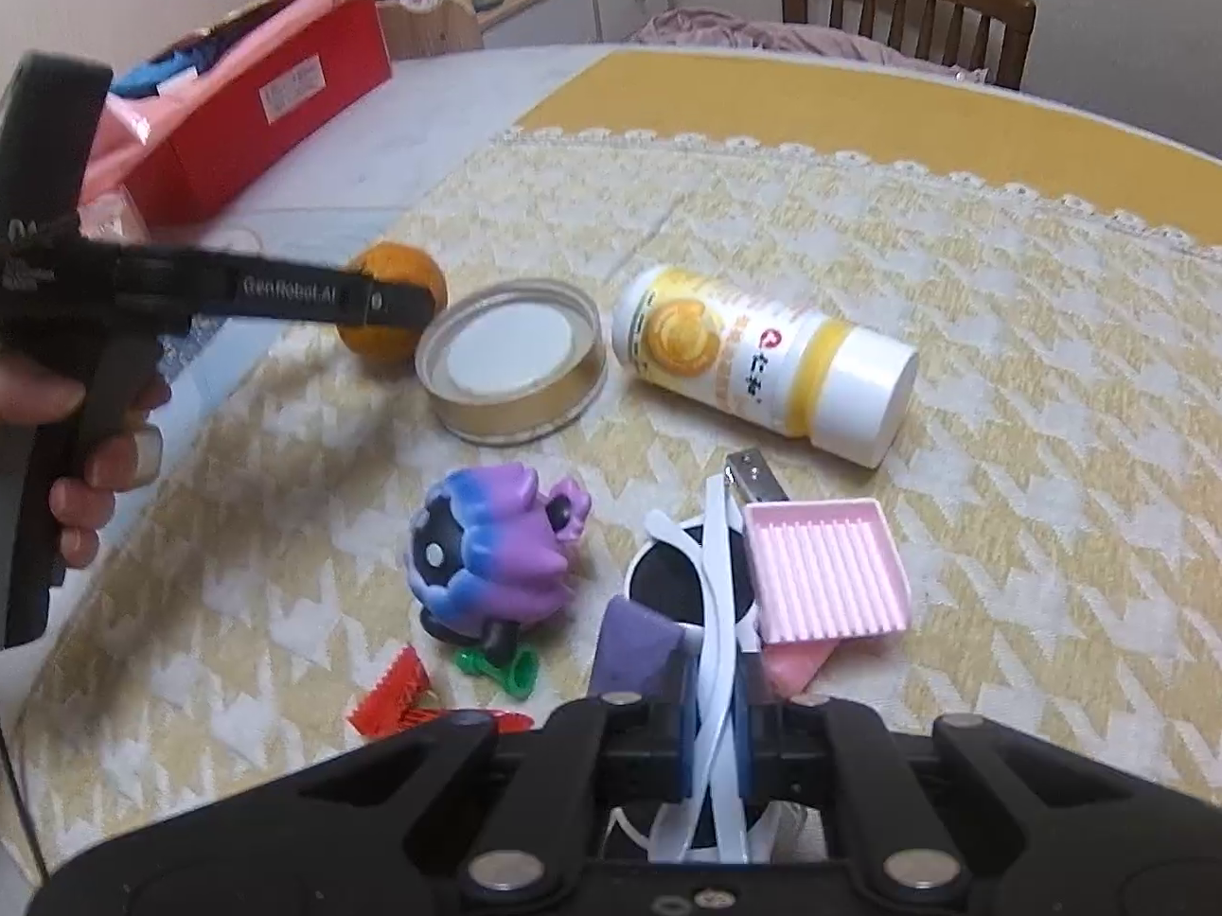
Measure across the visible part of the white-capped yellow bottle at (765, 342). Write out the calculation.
True span ≈ 4.2 cm
Edge pixels: (738, 416), (781, 303)
Span in the image = √((781 − 738)² + (416 − 303)²) = 121 px
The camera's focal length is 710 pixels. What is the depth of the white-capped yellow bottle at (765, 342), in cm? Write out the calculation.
Depth = focal length × true span / span in the image = 710 × 4.2 / 121 = 24.6 cm
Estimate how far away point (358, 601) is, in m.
0.228
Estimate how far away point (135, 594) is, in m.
0.231
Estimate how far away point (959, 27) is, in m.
0.855
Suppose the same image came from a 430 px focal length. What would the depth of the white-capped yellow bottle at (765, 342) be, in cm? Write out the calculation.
Depth = focal length × true span / span in the image = 430 × 4.2 / 121 = 14.9 cm
